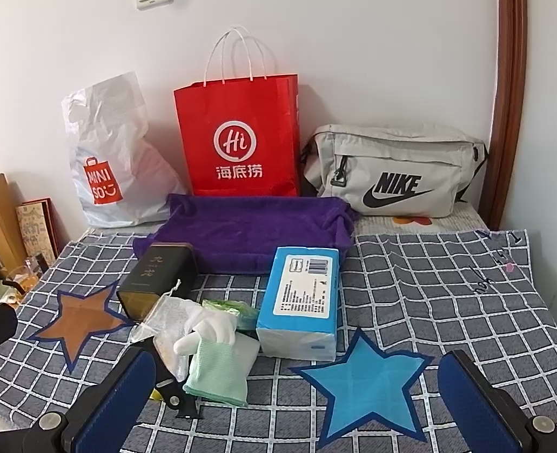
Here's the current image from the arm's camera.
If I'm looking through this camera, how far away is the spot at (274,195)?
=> 692 mm
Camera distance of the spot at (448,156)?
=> 606 mm
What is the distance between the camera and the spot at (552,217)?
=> 511 mm
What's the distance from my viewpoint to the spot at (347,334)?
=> 405 mm
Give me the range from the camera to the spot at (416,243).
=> 572 mm
